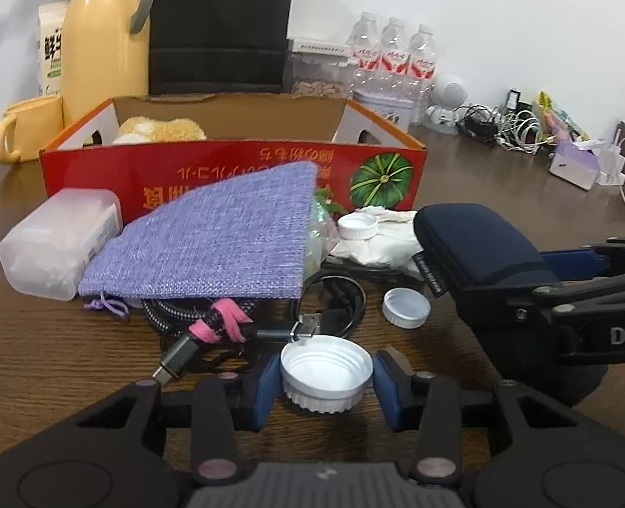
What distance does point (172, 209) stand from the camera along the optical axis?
0.233 meters

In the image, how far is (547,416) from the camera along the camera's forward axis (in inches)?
2.93

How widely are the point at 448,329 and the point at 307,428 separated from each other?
11.5 centimetres

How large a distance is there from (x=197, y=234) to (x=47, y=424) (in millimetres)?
134

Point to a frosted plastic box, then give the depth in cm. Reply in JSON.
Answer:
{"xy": [55, 248], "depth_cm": 19.6}

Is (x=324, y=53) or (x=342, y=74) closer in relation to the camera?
(x=324, y=53)

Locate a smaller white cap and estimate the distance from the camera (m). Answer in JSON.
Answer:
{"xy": [406, 307], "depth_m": 0.228}

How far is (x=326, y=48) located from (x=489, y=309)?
0.540 metres

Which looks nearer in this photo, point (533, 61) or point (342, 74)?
point (342, 74)

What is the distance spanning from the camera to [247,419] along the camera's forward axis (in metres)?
0.101

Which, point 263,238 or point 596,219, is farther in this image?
point 596,219

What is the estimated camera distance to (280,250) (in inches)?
7.58

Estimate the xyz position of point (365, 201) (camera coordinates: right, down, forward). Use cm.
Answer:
(4.7, -4.7, 33.1)

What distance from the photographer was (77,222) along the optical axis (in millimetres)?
218

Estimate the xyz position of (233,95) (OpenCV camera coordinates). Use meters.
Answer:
(-0.105, -0.209, 0.456)

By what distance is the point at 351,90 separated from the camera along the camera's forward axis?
2.149ft

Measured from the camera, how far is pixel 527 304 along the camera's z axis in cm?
13.1

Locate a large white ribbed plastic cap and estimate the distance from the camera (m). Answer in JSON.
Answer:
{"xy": [327, 377], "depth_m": 0.142}

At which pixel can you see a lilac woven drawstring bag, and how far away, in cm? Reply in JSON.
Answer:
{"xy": [220, 243], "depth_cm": 20.0}

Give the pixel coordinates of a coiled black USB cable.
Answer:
(331,304)

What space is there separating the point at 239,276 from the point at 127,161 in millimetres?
152

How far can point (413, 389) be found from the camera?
107 millimetres
